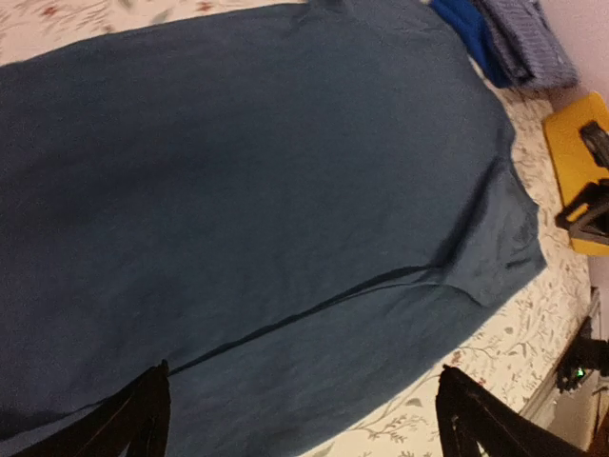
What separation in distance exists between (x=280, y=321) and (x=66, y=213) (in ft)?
0.567

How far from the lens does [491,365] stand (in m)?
0.344

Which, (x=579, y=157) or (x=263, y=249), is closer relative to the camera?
(x=263, y=249)

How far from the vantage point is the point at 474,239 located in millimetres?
334

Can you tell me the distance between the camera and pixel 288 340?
0.234 metres

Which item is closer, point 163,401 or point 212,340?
point 163,401

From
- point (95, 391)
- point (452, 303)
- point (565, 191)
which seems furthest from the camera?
point (565, 191)

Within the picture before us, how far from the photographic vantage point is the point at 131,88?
0.209 meters

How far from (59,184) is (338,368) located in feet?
0.835

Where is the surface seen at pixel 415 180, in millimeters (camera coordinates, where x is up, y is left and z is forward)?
(45, -115, 314)

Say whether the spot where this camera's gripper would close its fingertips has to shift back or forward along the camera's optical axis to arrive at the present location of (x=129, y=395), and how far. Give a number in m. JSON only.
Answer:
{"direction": "back", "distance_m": 0.023}

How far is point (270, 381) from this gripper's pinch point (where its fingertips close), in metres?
0.147

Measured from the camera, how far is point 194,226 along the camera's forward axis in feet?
0.716

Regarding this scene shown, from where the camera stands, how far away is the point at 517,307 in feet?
1.253

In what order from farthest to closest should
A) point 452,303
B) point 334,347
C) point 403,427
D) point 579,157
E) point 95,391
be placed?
point 579,157, point 452,303, point 403,427, point 334,347, point 95,391

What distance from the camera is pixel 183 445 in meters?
0.188

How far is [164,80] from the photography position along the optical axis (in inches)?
8.70

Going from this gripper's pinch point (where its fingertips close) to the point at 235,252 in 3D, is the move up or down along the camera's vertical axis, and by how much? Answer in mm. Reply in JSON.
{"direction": "up", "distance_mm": 31}

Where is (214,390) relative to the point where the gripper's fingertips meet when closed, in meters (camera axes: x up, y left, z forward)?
(-0.067, 0.062, 0.111)

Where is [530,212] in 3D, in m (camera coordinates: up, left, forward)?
(0.018, -0.351, 0.414)

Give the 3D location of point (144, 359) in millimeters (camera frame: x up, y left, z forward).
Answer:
(-92, 107, 190)

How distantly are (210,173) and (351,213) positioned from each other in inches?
4.78

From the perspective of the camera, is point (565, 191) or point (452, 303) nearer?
point (452, 303)

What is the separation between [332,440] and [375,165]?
25.3 cm

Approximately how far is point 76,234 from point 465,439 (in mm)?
235

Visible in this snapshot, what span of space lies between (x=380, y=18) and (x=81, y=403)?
0.483 metres

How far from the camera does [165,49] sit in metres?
0.224
